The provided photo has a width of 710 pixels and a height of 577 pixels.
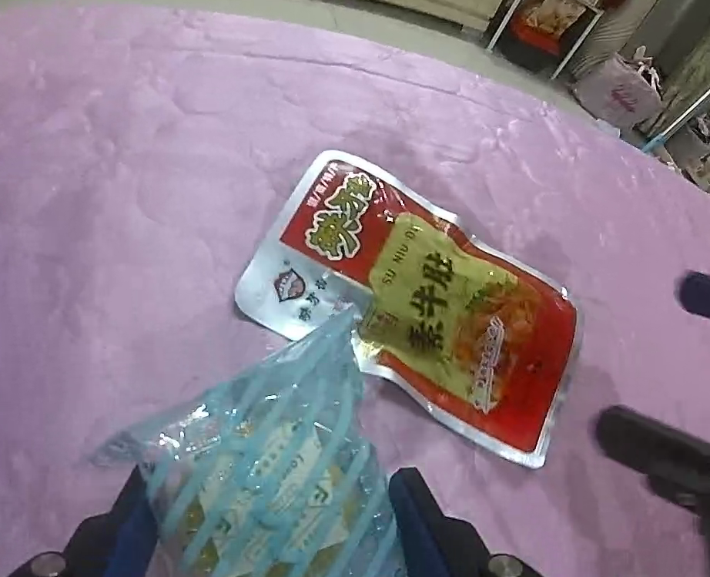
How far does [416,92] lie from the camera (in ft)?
0.930

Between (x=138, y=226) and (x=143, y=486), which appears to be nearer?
(x=143, y=486)

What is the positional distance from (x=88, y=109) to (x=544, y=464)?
0.262 m

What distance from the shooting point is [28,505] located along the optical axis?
0.343 feet

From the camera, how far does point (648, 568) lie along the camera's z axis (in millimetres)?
174

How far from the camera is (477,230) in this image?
23.3cm

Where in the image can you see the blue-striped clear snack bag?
[267, 511]

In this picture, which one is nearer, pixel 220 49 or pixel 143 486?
pixel 143 486

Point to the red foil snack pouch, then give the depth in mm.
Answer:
(421, 311), 175 mm

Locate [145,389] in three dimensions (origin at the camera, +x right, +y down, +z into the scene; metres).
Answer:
(-0.067, 0.032, 0.138)

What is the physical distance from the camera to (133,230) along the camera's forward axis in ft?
0.545

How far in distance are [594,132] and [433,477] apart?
350mm

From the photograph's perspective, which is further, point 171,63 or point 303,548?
point 171,63

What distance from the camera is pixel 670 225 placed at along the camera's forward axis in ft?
1.139

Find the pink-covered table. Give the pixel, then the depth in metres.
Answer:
(113, 180), 0.175 metres

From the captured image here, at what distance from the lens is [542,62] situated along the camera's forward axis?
1396mm

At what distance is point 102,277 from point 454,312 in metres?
0.130

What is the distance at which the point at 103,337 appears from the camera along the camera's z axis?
14.1cm

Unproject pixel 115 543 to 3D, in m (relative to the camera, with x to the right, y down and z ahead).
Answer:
(-0.042, 0.045, 0.067)

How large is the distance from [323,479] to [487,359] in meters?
0.097
